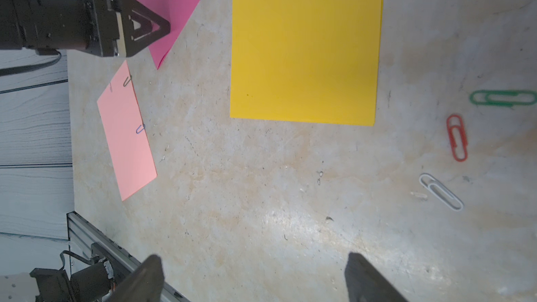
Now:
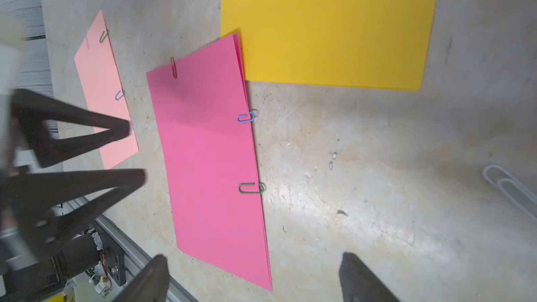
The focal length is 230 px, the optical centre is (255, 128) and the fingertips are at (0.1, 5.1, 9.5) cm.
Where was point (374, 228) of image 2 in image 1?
[354, 228]
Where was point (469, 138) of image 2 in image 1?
[408, 156]
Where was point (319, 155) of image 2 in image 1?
[310, 174]
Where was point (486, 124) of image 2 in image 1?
[417, 147]
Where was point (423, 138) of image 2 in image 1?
[380, 158]
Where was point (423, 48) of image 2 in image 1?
[374, 97]
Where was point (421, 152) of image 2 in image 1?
[380, 168]
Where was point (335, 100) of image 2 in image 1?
[318, 132]
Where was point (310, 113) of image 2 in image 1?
[301, 142]
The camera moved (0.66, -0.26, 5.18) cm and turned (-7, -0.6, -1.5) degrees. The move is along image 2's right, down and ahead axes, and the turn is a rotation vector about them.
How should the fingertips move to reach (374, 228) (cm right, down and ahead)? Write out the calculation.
Match in image 1: (354, 228)
Lens distortion: small
Corrected for the turn = (354, 228) rotated by (7, 0.6, 1.5) degrees = (350, 199)
Disparity in y = 199 - 228 = -29 px
Pixels from centre = 199 - 128 = 71 px
Depth = (focal length * move down - pixels from centre * move ahead) / disparity = (230 * (-0.26) - 71 * 5.18) / (-29) = (-59.8 - 367.78) / (-29) = -427.58 / (-29) = 14.7 cm
Right of the camera ~ 7.6 cm
Down from the camera ~ 6.0 cm
Offset = (right, down, depth) - fingertips = (7.6, 6.0, 14.7) - (0.1, 5.1, 9.5) = (7.5, 0.9, 5.2) cm
Is that point where the fingertips would close? no
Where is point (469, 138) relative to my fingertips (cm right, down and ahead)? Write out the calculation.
Match in image 1: (408, 156)
Lens distortion: small
Corrected for the turn = (408, 156) rotated by (7, 0.6, 1.5) degrees = (410, 132)
Disparity in x = 410 - 469 = -59 px
Pixels from centre = 410 - 255 = 155 px
Depth = (focal length * move right - pixels from centre * move ahead) / disparity = (230 * 0.66 - 155 * 5.18) / (-59) = (151.8 - 802.9) / (-59) = -651.1 / (-59) = 11.0 cm
Right of the camera = (x - centre x) * depth / focal length = (469 - 255) * 11.0 / 230 = 10.2 cm
Down from the camera = (y - centre y) * depth / focal length = (138 - 128) * 11.0 / 230 = 0.5 cm
Offset = (right, down, depth) - fingertips = (10.2, 0.5, 11.0) - (0.1, 5.1, 9.5) = (10.1, -4.6, 1.5) cm
Is that point where the fingertips would close? no
